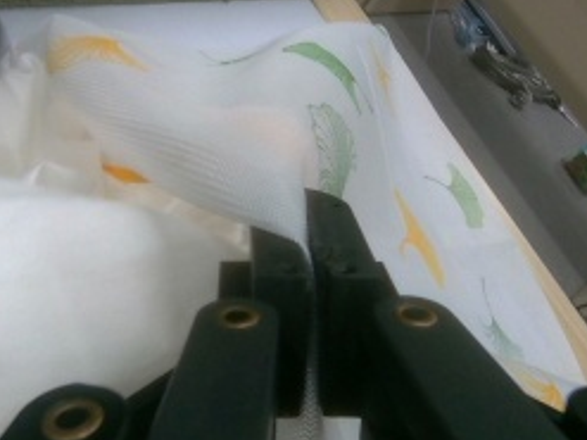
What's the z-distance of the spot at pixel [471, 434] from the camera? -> around 2.1 inches
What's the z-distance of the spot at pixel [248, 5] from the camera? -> around 16.3 inches
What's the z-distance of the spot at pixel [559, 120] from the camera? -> around 100.5 inches
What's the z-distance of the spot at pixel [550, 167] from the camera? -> around 91.2 inches
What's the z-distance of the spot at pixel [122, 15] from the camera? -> around 13.3 inches
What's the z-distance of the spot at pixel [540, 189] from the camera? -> around 86.8 inches
